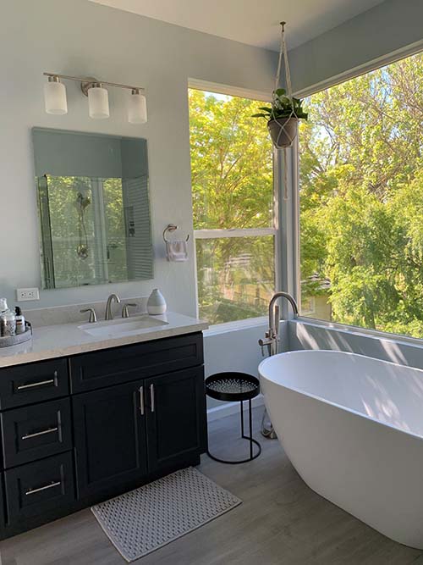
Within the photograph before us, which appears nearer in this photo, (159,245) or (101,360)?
(101,360)

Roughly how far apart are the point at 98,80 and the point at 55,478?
227cm

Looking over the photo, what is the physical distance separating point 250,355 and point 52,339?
1.71 meters

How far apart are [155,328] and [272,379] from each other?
28.8 inches

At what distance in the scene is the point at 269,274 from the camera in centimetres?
368

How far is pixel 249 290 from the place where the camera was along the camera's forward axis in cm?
356

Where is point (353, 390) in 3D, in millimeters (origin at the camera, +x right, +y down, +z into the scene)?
(893, 677, 2729)

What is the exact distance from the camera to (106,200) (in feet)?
9.05

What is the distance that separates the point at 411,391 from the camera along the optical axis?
243cm

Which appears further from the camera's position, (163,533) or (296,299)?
(296,299)

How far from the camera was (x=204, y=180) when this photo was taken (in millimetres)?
3221

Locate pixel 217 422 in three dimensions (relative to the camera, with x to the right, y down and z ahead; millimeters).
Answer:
(48, 1046, 3244)

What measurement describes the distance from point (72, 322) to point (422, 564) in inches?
83.5

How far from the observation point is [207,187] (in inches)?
128

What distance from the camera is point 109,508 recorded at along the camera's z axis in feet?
7.36

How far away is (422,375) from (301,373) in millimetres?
746

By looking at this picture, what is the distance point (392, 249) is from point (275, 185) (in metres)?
1.17

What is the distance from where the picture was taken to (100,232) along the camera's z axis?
2.75 m

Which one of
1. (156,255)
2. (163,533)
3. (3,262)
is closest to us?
(163,533)

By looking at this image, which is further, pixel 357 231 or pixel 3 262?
pixel 357 231

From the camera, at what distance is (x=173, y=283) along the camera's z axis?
3053mm

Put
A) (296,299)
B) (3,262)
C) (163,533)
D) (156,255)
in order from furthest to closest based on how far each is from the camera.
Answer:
(296,299)
(156,255)
(3,262)
(163,533)

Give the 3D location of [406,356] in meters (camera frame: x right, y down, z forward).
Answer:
(1.26, 0.47, 2.79)
